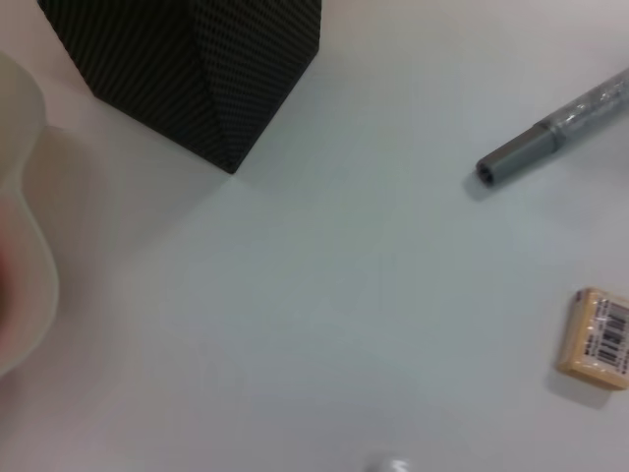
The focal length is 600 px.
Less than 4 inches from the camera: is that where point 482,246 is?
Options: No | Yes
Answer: No
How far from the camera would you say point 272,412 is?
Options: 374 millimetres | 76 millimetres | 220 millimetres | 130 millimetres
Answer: 220 millimetres
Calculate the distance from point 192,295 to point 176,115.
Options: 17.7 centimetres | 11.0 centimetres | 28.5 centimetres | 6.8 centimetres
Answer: 6.8 centimetres
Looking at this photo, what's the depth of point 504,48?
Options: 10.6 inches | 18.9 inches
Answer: 10.6 inches
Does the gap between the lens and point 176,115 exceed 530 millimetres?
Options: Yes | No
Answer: No
